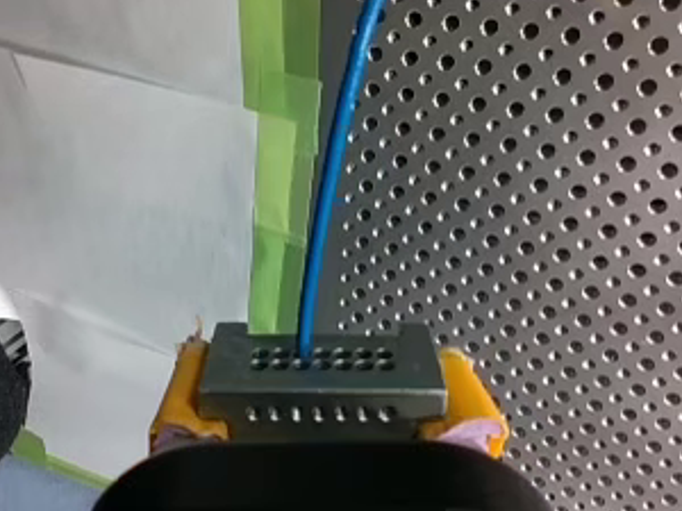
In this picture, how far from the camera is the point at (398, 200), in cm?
42.3 cm.
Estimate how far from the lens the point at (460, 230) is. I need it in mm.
423 mm.
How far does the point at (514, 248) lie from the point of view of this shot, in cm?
41.0 cm.
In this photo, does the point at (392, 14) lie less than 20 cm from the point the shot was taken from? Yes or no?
No.
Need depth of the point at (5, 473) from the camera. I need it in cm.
77.7 cm.
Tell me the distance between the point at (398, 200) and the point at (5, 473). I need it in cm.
62.3 cm.
